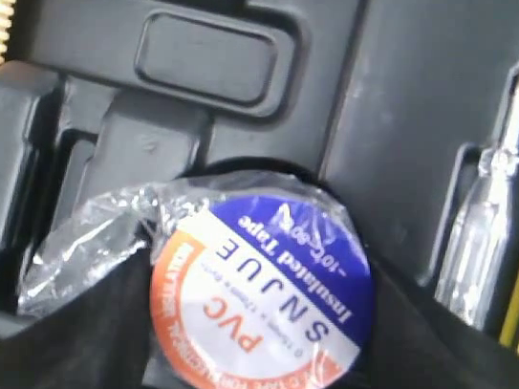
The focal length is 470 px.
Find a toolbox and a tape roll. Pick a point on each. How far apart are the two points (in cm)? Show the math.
Toolbox: at (211, 49), depth ≈ 12.5 cm
Tape roll: at (263, 307), depth ≈ 9.1 cm
Difference across the image ≈ 6.0 cm
Depth difference = 12.5 - 9.1 = 3.4 cm
Distance = sqrt(difference across the image^2 + depth difference^2) = sqrt(6.0^2 + 3.4^2) = 6.9 cm
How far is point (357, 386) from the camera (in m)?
0.10
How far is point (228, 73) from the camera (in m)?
0.12
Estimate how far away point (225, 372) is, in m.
0.09
